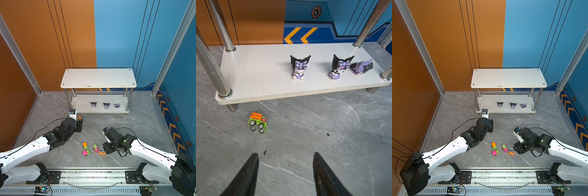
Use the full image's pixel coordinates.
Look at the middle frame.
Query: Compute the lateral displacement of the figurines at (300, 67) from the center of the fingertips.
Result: For the figurines at (300, 67): 39 millimetres right.
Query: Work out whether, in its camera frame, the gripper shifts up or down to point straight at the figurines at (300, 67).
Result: Head up to aim at the figurines at (300, 67).
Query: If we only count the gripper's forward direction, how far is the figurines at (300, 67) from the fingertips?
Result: Roughly 206 millimetres.
